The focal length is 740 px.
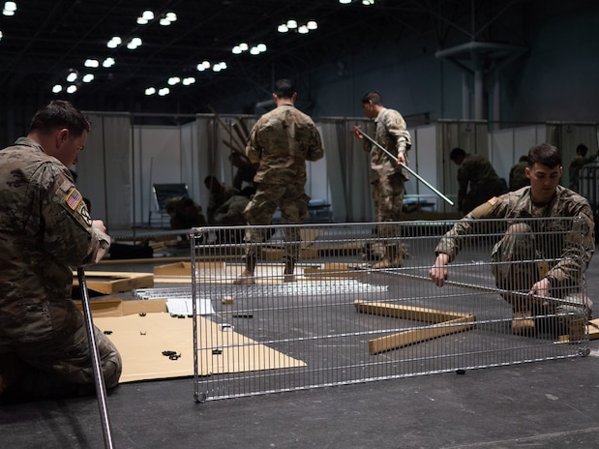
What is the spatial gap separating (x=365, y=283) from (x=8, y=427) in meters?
1.61

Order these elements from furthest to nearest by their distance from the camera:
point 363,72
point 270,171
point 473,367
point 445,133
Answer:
point 363,72 > point 445,133 > point 270,171 > point 473,367

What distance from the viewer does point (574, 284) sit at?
372 cm

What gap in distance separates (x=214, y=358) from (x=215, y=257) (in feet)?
2.67

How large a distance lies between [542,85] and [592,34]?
1893 millimetres

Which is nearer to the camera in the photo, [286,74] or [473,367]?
[473,367]

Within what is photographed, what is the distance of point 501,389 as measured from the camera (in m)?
3.11

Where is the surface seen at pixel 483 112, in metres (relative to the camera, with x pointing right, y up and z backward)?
(4.67, 2.84, -18.92)

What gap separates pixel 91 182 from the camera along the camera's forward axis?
13.1m

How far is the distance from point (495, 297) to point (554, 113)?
1538 cm

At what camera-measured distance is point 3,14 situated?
63.2 ft

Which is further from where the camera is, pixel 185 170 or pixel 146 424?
pixel 185 170

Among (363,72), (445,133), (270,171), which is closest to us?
(270,171)

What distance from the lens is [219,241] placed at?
3.07 meters

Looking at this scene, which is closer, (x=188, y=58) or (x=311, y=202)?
(x=311, y=202)

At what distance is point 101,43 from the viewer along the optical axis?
2326 cm

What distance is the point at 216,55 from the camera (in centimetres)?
2624

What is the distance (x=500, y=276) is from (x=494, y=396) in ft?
2.65

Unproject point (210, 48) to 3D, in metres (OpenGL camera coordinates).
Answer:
(-2.90, 5.72, -24.27)

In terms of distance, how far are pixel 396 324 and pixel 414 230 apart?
0.91m

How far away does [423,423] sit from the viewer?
2.64 metres

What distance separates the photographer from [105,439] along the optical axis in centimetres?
217

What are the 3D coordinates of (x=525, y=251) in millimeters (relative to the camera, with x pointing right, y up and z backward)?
(1139, -134, -3745)
